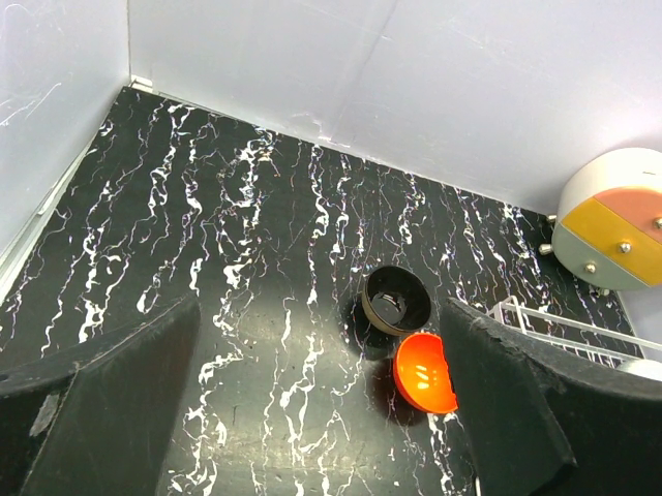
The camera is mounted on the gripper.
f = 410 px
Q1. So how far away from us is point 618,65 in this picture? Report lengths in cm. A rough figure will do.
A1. It's about 70 centimetres away.

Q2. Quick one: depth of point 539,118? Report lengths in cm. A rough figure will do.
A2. Around 79 centimetres.

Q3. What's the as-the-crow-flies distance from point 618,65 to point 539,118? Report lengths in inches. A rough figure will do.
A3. ~6 inches

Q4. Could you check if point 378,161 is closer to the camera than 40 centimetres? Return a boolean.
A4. false

